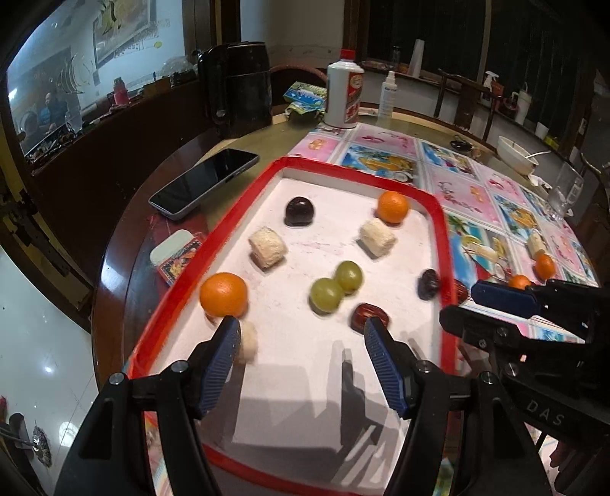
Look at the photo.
**Question:** Which way would a fan aimed from the phone at the round green grape at pixel (x=327, y=293) push the air, right or left as seen by the camera? Answer in JSON.
**Answer:** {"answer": "right"}

**Question:** To list the white bottle at pixel (x=344, y=86) after the phone when naming things across the image from one edge to the other, which edge, left or right, do you begin at? Answer in JSON.
**Answer:** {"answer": "left"}

**Question:** If the photo is cropped starting at the upper edge, would the white bottle at pixel (x=344, y=86) be removed before the round green grape at pixel (x=327, y=293)? Answer in JSON.
**Answer:** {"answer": "yes"}

